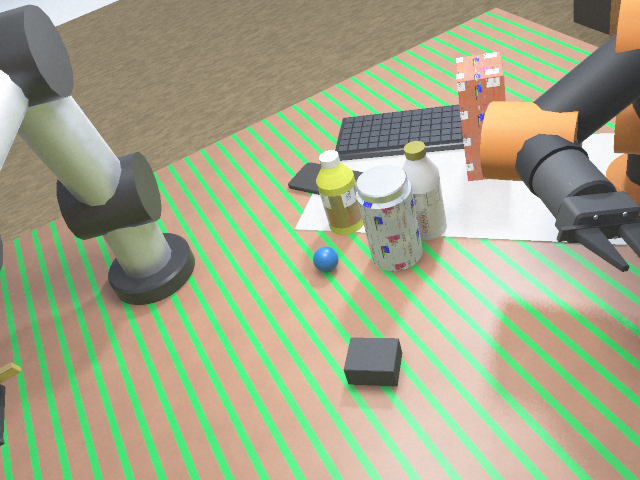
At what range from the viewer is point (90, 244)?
48.41 inches

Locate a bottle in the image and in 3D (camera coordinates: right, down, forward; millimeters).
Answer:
(338,194), at (29, -70, 1020)

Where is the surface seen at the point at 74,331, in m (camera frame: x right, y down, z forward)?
(-0.395, 0.147, 1.062)

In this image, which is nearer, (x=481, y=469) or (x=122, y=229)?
(x=481, y=469)

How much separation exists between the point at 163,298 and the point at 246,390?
25.4cm

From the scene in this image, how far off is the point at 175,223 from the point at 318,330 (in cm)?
41.3

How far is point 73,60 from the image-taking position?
13.841 ft

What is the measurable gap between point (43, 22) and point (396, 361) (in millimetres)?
590

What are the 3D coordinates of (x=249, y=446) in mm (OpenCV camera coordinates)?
(-88, 259, 826)

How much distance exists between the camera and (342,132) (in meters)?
1.277

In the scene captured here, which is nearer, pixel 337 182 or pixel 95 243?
pixel 337 182

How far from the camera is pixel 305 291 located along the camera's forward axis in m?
1.004

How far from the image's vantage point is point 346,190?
3.347 ft

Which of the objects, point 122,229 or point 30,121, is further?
point 122,229

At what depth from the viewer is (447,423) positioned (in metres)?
0.785

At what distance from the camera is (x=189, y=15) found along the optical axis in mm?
4320

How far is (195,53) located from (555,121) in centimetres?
336.4

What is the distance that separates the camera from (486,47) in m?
1.421

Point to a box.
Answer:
(373, 361)
